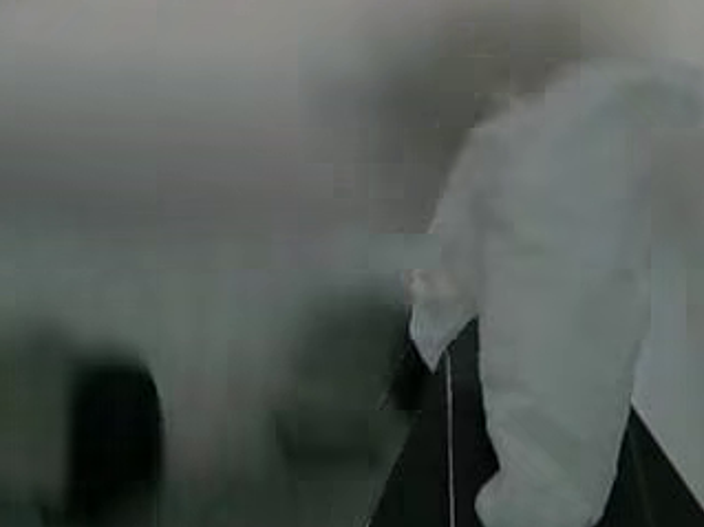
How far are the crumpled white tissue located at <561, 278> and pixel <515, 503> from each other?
Approx. 19 millimetres.
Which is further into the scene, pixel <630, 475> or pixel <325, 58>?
Pixel <325, 58>.
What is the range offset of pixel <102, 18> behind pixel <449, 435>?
Approx. 165 millimetres.
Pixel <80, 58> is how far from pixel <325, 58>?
Approx. 67 millimetres.
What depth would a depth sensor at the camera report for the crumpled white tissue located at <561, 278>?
Approx. 74 millimetres.
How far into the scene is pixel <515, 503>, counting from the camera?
Approx. 70 millimetres.
